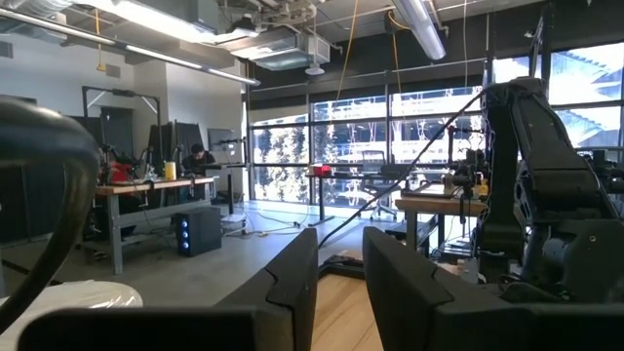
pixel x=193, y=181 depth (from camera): 3.57 meters
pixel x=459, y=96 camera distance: 4.39 meters
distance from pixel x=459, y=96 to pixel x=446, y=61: 0.53 meters
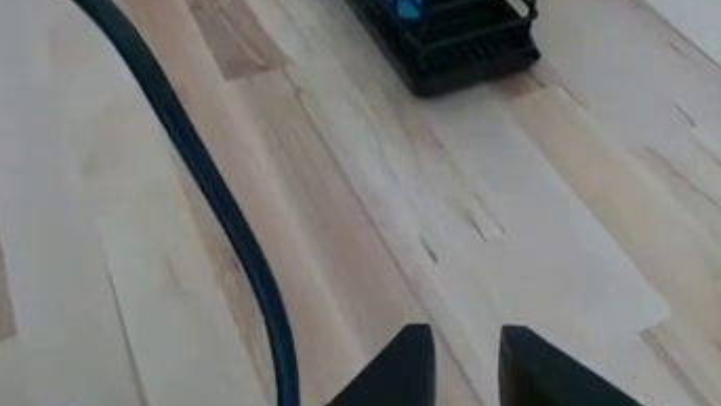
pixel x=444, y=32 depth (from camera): 0.39 meters
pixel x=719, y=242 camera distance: 0.31 meters
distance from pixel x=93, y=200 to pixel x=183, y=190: 0.04 meters
